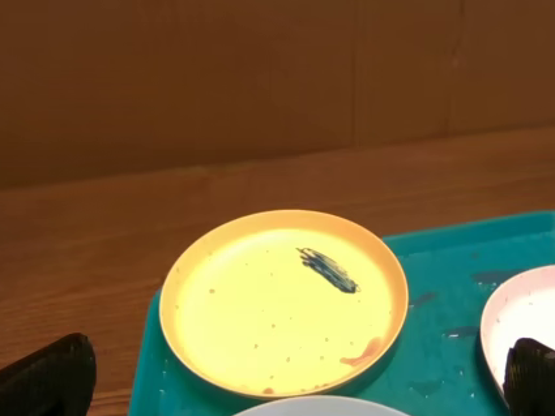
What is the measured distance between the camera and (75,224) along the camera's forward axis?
0.503 m

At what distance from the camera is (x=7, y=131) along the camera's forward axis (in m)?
0.604

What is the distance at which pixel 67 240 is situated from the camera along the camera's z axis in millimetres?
476

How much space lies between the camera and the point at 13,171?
25.13 inches

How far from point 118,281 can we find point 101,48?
314 mm

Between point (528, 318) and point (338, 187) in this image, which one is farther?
point (338, 187)

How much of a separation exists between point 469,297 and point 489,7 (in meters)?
0.410

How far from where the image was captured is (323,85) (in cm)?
57.4

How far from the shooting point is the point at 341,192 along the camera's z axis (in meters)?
0.509

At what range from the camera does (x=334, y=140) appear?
0.619 m

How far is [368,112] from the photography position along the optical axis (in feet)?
1.966

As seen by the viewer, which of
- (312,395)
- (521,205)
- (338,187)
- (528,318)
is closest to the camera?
(312,395)

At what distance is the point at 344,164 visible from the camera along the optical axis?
57.4 cm

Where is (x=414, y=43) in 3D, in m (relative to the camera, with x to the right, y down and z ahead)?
(0.182, -0.218, 0.552)

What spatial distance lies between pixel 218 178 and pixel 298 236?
22.0cm

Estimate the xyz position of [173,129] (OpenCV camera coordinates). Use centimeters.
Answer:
(-14.5, -11.0, 60.2)

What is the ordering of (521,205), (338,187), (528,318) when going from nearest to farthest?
(528,318) → (521,205) → (338,187)

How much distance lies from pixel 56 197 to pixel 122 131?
0.405 ft

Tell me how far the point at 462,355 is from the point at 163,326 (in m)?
0.207

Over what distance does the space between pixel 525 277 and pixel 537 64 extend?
408mm

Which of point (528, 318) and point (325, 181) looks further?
point (325, 181)

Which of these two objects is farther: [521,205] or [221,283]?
[521,205]

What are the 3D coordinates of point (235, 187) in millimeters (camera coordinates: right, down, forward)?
(-52, -27, 547)
